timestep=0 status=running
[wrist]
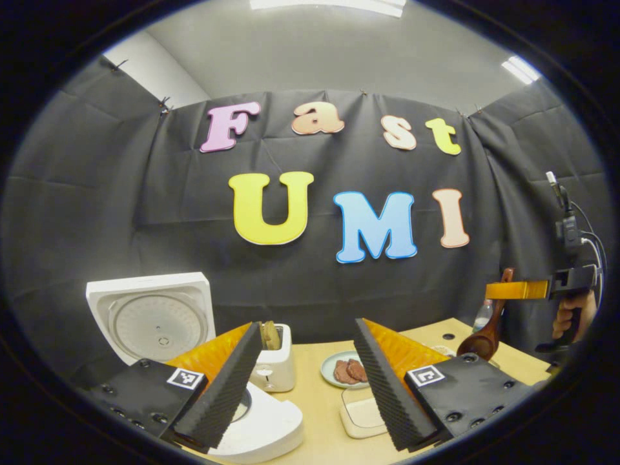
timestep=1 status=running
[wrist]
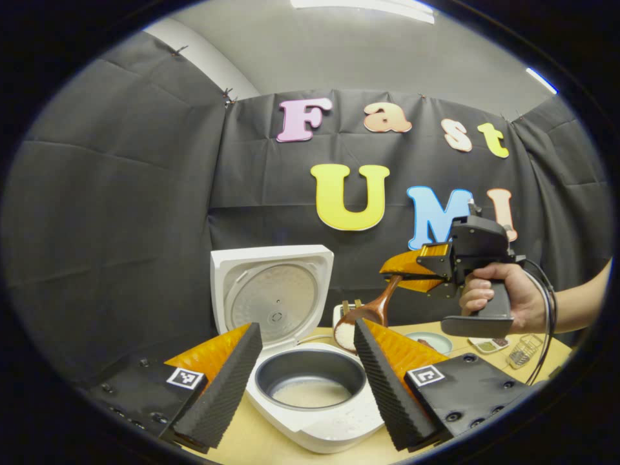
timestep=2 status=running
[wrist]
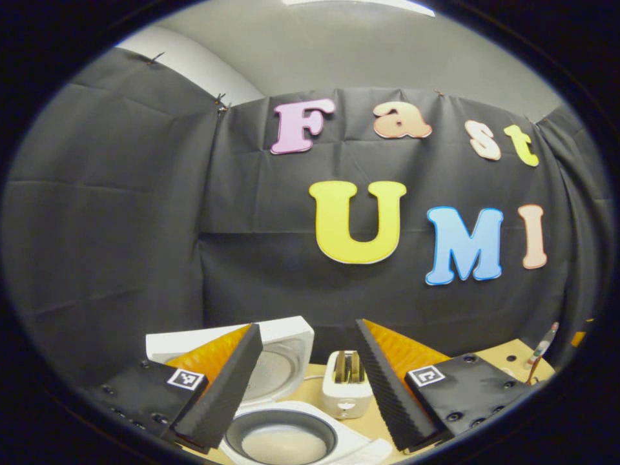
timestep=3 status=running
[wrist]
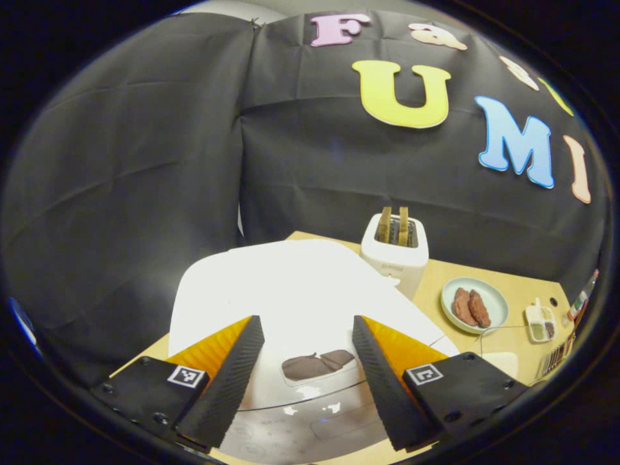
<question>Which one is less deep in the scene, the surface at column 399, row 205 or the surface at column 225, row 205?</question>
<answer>the surface at column 399, row 205</answer>
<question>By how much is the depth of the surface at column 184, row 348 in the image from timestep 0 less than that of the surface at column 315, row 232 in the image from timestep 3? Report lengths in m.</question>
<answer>0.50 m</answer>
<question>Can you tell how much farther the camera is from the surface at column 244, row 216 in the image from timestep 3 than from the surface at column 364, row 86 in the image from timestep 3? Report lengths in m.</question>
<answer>0.44 m</answer>
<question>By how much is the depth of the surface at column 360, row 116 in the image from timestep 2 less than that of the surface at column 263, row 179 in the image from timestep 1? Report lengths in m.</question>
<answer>0.18 m</answer>
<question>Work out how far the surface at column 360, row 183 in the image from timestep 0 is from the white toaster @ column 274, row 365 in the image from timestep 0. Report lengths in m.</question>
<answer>0.81 m</answer>
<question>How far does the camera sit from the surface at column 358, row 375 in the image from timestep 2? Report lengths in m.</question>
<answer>0.39 m</answer>
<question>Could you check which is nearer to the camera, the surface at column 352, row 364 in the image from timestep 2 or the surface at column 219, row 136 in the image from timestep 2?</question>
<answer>the surface at column 352, row 364 in the image from timestep 2</answer>
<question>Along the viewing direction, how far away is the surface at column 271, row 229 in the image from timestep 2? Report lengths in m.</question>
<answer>0.78 m</answer>
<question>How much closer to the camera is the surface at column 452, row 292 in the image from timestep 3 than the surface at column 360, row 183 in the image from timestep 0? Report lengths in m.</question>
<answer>0.40 m</answer>
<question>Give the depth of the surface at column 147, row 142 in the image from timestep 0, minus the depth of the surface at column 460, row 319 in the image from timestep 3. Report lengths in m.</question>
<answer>0.41 m</answer>
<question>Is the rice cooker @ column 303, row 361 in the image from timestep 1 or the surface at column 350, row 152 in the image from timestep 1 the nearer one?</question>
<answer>the rice cooker @ column 303, row 361 in the image from timestep 1</answer>
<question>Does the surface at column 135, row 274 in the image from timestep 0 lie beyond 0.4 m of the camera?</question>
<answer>yes</answer>
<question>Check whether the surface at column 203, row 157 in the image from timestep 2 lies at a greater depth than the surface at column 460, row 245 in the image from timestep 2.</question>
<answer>yes</answer>
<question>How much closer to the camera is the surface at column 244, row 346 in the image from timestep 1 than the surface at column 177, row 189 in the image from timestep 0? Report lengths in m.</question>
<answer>0.69 m</answer>
